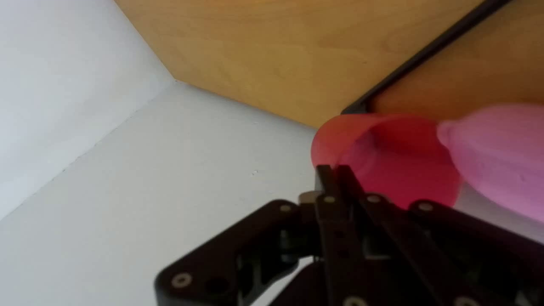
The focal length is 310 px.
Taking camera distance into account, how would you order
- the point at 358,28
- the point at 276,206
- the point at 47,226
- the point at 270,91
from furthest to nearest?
the point at 47,226 → the point at 270,91 → the point at 358,28 → the point at 276,206

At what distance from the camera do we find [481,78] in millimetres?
164

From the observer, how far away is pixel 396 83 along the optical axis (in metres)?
0.210

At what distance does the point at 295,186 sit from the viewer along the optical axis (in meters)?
0.312

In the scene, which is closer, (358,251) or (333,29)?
(358,251)

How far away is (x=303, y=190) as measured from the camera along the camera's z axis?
304 millimetres

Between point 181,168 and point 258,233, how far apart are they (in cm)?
34.6

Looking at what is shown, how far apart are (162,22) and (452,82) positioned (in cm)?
40.8

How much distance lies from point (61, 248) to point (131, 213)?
0.114 metres

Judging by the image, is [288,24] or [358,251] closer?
[358,251]

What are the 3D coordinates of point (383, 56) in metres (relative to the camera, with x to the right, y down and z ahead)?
(0.070, -0.063, 0.200)

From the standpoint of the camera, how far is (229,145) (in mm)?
411

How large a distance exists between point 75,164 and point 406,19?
0.613 metres

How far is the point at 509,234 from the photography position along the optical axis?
0.337ft

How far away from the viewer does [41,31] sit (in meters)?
0.523

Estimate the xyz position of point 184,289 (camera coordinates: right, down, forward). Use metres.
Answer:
(-0.023, 0.035, 0.081)

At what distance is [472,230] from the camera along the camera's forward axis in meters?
0.105

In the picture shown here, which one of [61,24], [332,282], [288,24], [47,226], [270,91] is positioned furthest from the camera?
[61,24]

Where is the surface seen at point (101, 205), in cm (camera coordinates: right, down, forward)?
(-25.0, 7.5, 45.3)

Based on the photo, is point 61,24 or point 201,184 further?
point 61,24

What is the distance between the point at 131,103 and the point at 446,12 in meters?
0.609

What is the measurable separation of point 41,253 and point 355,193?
0.482 m

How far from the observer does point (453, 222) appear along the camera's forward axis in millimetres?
110
